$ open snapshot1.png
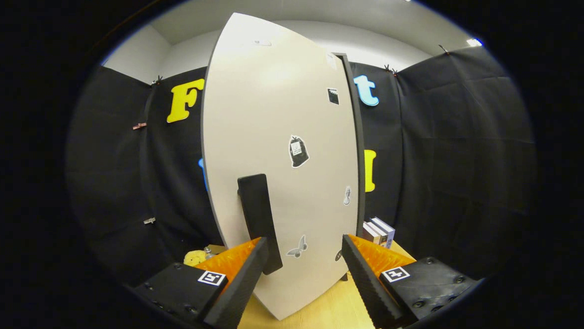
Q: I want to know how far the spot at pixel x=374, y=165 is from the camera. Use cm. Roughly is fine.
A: About 98 cm.
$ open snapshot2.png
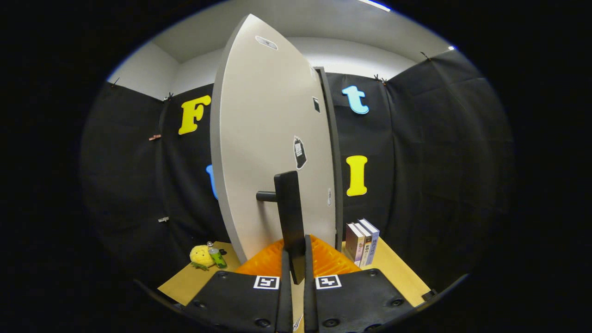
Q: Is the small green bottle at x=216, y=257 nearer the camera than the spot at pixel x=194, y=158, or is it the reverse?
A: The small green bottle at x=216, y=257.
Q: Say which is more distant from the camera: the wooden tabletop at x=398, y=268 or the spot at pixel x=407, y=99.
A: The spot at pixel x=407, y=99.
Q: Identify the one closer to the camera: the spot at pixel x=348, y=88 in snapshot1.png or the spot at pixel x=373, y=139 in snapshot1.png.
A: The spot at pixel x=348, y=88 in snapshot1.png.
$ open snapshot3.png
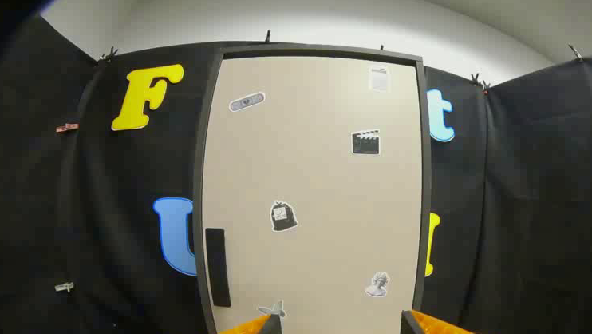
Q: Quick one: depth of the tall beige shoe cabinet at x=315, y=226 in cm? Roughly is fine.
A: About 38 cm.
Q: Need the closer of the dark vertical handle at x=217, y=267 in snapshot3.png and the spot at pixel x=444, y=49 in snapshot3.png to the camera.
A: The dark vertical handle at x=217, y=267 in snapshot3.png.
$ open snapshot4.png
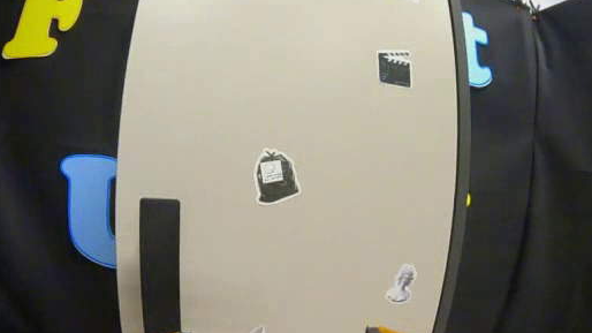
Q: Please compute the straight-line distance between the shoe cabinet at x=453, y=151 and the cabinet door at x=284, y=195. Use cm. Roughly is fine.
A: About 22 cm.
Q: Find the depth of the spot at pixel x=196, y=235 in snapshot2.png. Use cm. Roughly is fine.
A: About 84 cm.
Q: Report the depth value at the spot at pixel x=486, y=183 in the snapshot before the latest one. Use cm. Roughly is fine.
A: About 100 cm.
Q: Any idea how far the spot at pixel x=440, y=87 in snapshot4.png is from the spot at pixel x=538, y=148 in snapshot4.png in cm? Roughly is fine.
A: About 94 cm.
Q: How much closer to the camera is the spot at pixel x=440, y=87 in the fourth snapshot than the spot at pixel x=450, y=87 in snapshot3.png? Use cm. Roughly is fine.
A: 69 cm.
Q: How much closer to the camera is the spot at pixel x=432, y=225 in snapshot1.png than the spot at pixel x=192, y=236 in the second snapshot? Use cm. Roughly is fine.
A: 13 cm.
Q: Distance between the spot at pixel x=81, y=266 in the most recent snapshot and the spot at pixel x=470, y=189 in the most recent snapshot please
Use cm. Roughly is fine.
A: About 107 cm.
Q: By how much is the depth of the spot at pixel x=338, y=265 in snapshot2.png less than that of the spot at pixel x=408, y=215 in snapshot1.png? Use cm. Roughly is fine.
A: 85 cm.
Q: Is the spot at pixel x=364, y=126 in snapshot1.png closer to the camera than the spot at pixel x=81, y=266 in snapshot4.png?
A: No.
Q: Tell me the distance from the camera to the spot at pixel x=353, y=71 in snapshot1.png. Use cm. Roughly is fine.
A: About 97 cm.
